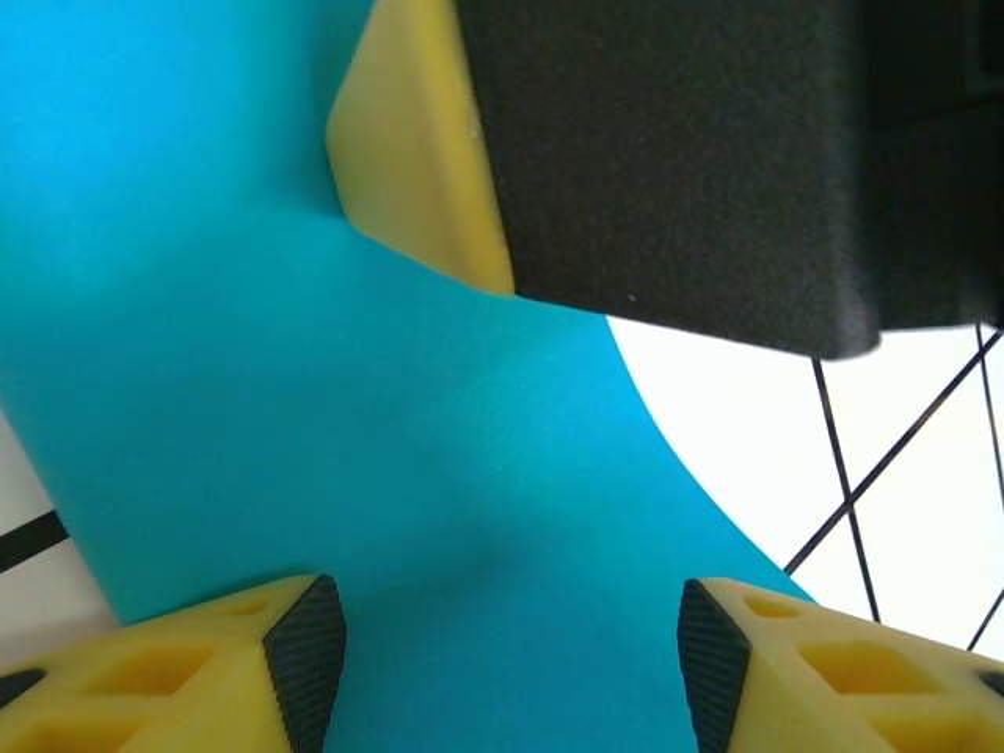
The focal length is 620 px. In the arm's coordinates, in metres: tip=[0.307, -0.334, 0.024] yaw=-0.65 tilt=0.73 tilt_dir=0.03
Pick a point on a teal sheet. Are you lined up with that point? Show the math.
Teal sheet: at (392, 392)
Where the gripper would land if lowered straight down: (454, 576)
Error right in the picture: about -0.011 m
Error up in the picture: about 0.033 m
Picture right, in the arm's axes = (cos(yaw), sin(yaw)) = (cos(-0.65), sin(-0.65)) = (0.796, -0.605)
Picture up, in the arm's axes = (-sin(yaw), cos(yaw)) = (0.605, 0.796)
Move = error right * picture right + error up * picture up = -0.011 * (0.796, -0.605) + 0.033 * (0.605, 0.796) = (0.011, 0.033) m
New position = tip + move = (0.307, -0.334) + (0.011, 0.033) = (0.318, -0.301) m
Distance to move = sqrt(0.011^2 + 0.033^2) = 0.035 m
Lined up (within 0.02 m)? 0.035 >= 0.02, so no
